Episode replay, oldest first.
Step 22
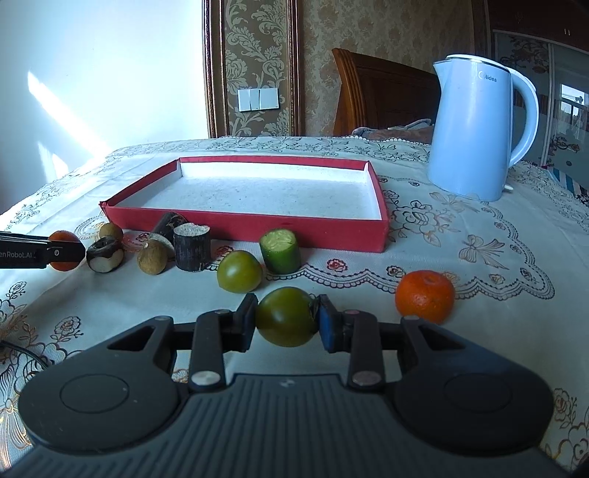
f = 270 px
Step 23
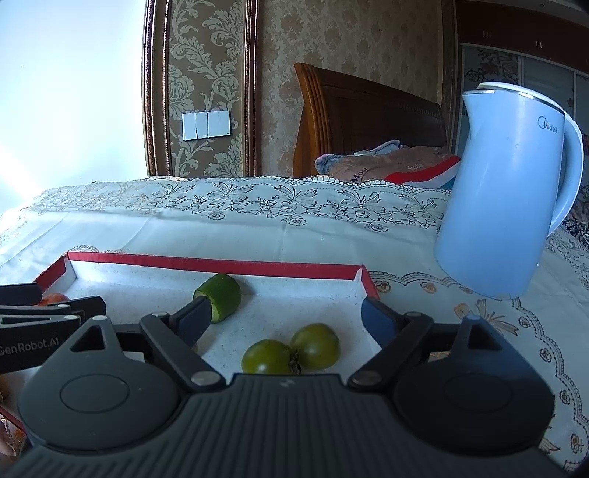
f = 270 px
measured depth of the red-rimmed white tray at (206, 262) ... 239 millimeters.
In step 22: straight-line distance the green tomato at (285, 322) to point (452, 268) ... 184 millimeters.
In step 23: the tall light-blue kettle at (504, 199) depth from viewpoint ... 215 millimeters.
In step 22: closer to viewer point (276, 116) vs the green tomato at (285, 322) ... The green tomato at (285, 322).
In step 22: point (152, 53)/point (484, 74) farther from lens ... Point (152, 53).
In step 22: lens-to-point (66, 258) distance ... 182 millimeters.
